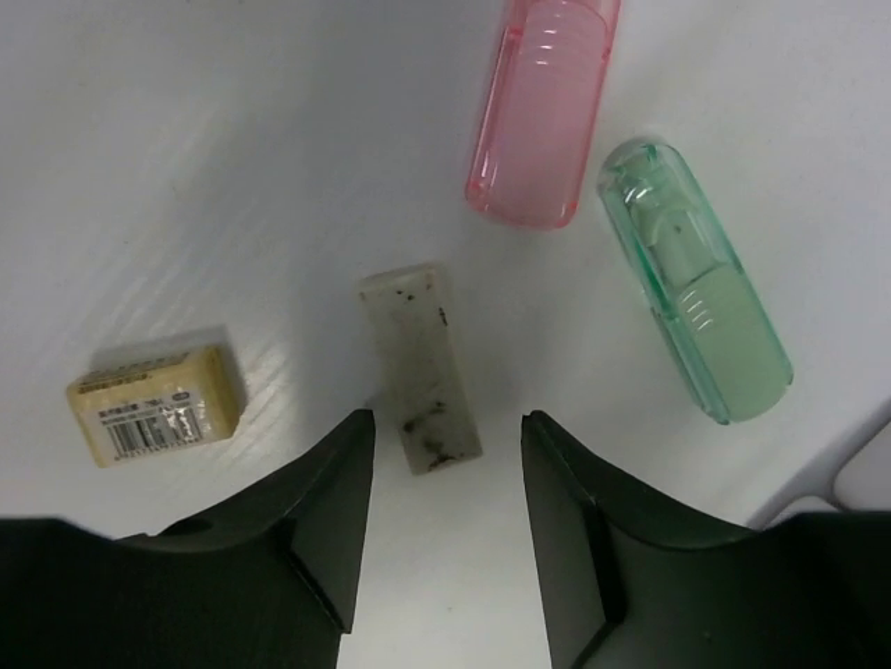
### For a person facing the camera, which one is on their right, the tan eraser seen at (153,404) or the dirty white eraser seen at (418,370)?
the tan eraser

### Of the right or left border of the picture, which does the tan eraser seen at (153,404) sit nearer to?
left

